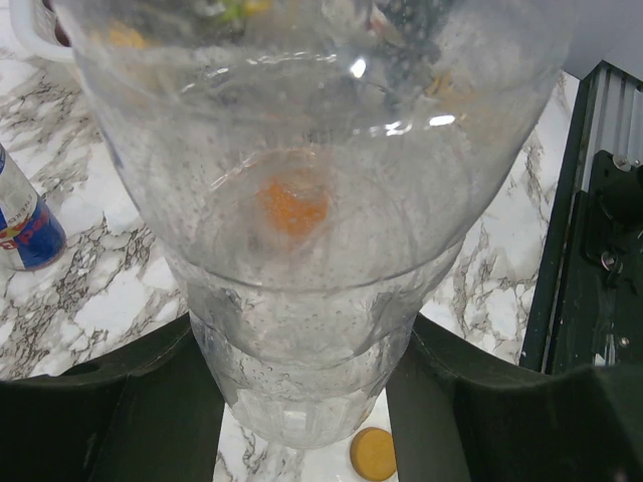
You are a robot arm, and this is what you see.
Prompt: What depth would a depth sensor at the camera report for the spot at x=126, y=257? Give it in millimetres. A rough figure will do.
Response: 344 millimetres.

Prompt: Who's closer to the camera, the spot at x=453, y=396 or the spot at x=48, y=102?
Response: The spot at x=453, y=396.

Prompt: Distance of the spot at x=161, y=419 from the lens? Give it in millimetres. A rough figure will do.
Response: 79 millimetres.

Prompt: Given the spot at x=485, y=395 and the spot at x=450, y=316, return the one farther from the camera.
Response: The spot at x=450, y=316.

